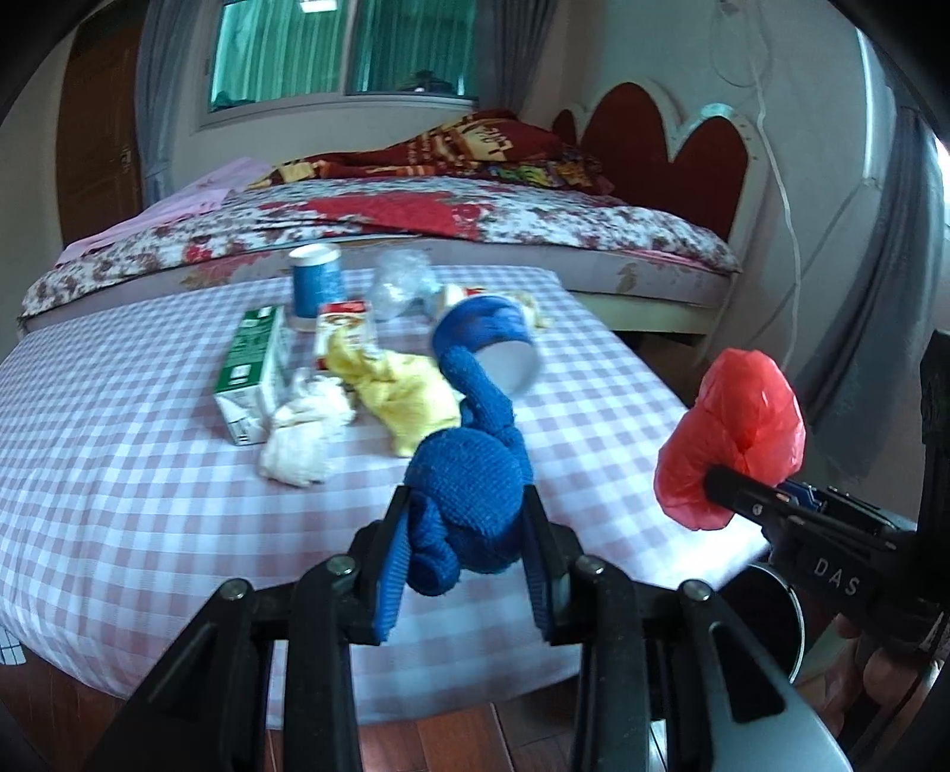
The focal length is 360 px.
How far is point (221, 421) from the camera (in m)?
0.246
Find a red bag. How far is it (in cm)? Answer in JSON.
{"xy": [743, 421], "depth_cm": 13.3}
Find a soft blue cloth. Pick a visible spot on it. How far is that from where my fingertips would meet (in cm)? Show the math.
Where the fingertips would meet: at (463, 500), depth: about 13.1 cm
Soft blue cloth: at (466, 475), depth: about 10.5 cm
Forward = object depth - fingertip depth = 10.5 - 13.1 = -2.6 cm
Right of the fingertips: about 0.1 cm
Down from the fingertips: about -1.4 cm
Straight-line distance = sqrt(forward^2 + right^2 + down^2) = sqrt((-2.6)^2 + 0.1^2 + (-1.4)^2) = 3.0 cm
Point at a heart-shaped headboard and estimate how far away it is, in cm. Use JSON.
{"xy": [704, 167], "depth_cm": 76.9}
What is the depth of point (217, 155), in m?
1.225
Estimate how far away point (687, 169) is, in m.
0.835
